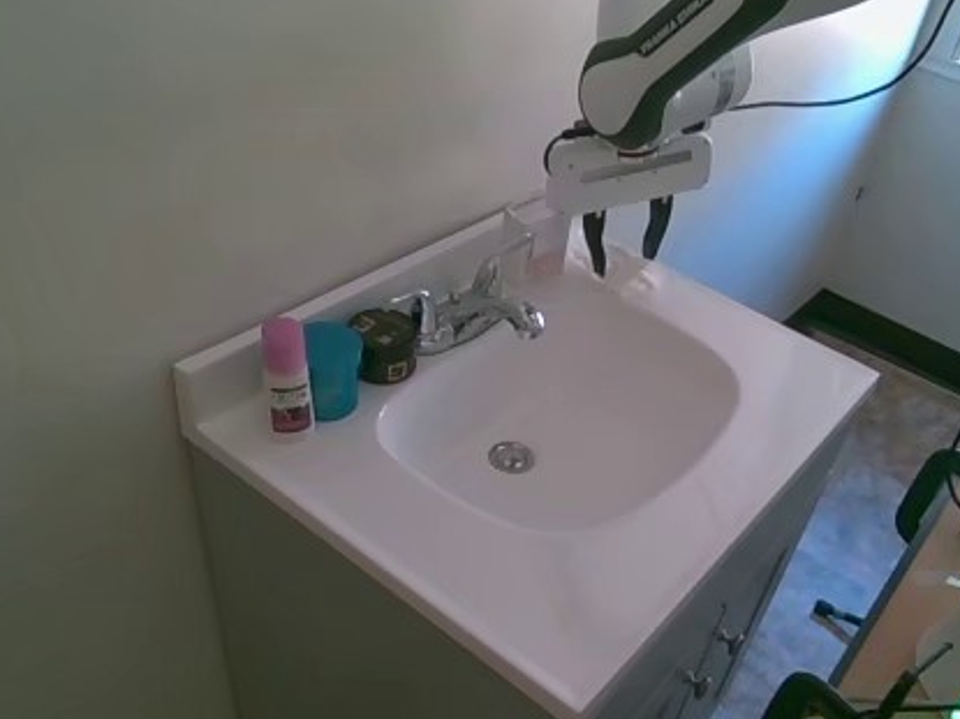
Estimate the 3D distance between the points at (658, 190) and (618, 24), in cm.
20.8
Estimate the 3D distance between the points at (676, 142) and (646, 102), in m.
0.213
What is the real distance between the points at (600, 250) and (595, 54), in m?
0.288
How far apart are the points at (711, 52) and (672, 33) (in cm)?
4.0
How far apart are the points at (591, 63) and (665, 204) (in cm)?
27.5
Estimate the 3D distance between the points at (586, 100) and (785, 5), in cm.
21.3
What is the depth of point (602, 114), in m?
0.845
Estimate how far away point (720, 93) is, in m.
0.873
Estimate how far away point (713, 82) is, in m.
0.860
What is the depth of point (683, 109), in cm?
85.4
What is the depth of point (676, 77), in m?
0.781
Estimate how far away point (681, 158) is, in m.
1.050
